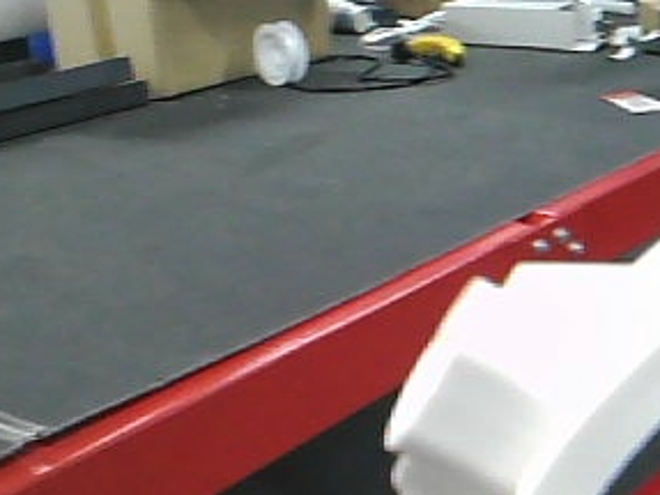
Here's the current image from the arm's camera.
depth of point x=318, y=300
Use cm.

106.2

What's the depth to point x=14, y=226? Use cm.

136.8

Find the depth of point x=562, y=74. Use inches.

72.0

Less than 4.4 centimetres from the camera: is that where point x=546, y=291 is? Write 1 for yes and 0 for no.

0

